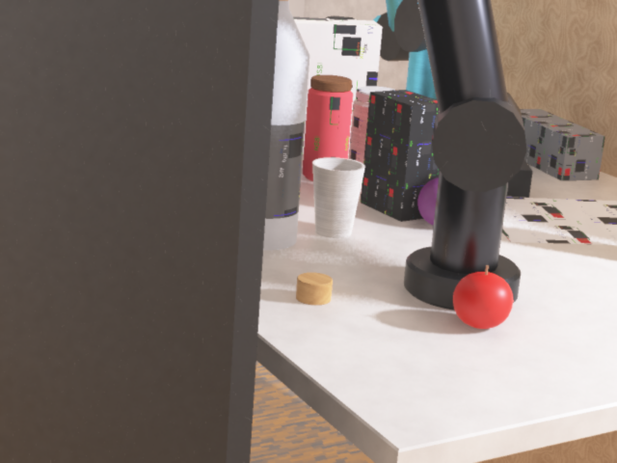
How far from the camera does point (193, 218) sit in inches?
35.39

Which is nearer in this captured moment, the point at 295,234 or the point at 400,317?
the point at 400,317

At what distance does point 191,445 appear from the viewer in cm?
94.2

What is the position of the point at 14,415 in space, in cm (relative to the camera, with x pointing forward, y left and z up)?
(141.1, 34.7, -21.7)

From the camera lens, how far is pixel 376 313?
1.272 meters

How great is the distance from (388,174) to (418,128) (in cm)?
7.9

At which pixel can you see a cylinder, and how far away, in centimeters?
(313,288), 127.4 centimeters

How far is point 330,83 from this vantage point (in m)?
1.702

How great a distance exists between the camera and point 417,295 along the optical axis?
51.71 inches

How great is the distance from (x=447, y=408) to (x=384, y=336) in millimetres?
164

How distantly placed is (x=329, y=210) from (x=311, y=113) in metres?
0.274

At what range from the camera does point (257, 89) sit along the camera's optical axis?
0.804 m

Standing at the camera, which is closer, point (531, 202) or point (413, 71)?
point (531, 202)

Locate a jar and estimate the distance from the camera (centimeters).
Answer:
(327, 120), 171.6 centimeters

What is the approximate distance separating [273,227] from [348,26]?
1.824 ft

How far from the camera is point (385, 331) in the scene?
1225 mm

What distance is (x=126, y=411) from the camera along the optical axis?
1.067 meters

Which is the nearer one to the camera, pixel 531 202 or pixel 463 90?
pixel 463 90

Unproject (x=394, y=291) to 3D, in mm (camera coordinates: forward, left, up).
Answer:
(1338, -97, -68)
